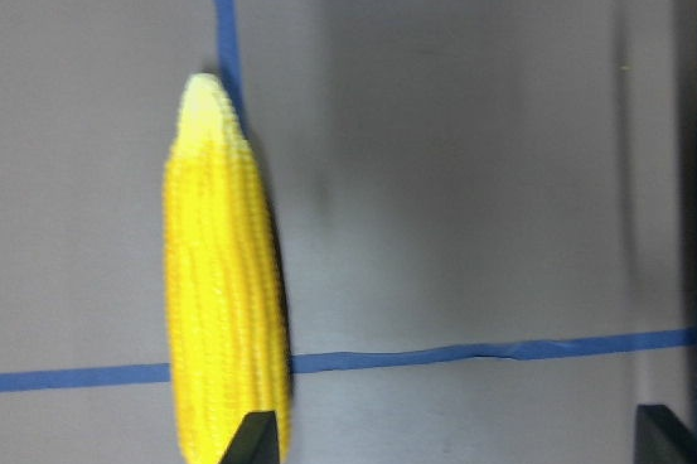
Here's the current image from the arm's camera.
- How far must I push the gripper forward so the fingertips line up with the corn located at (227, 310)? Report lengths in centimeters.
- 10.0 cm
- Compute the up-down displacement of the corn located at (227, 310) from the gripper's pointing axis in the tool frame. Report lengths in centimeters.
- up: 0.2 cm
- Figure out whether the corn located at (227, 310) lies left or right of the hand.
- left
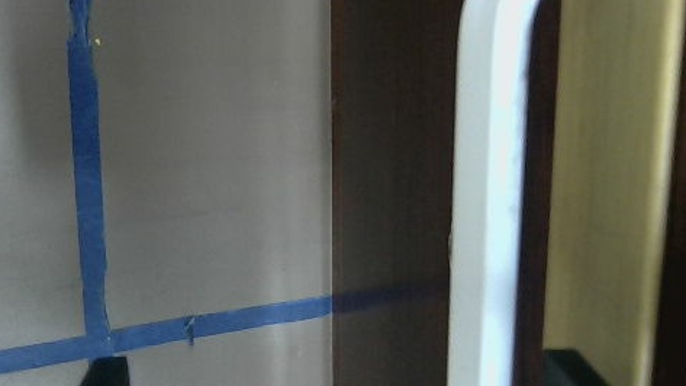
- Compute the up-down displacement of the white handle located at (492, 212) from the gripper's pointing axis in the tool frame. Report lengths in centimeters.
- up: 4.4 cm
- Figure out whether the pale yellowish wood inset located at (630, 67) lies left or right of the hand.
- right
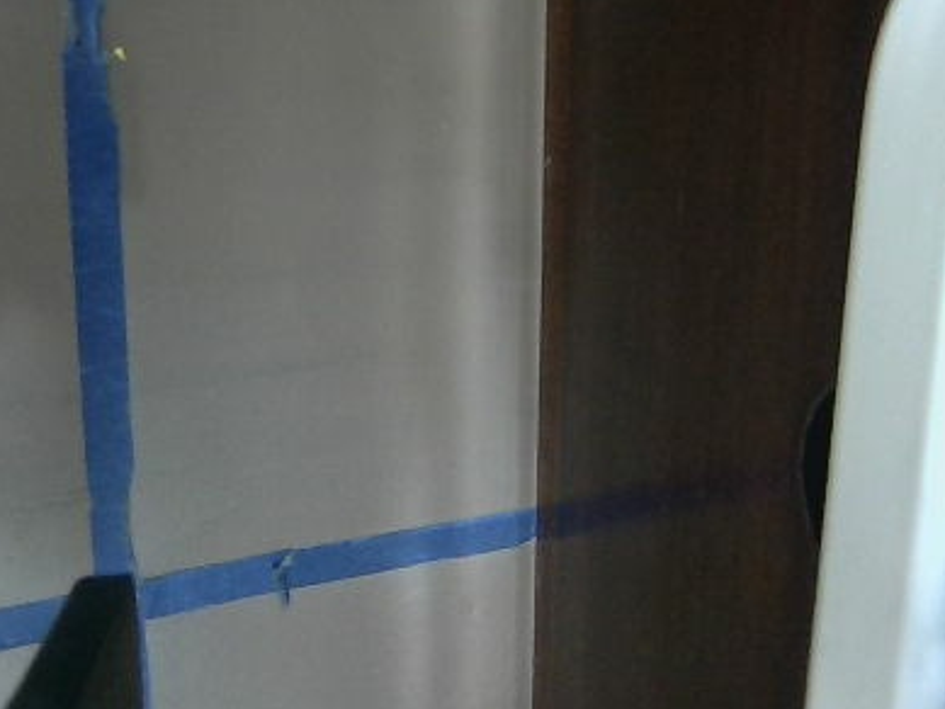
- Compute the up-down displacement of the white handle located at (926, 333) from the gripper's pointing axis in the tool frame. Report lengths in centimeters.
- up: 4.7 cm
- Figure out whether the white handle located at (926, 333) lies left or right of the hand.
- right
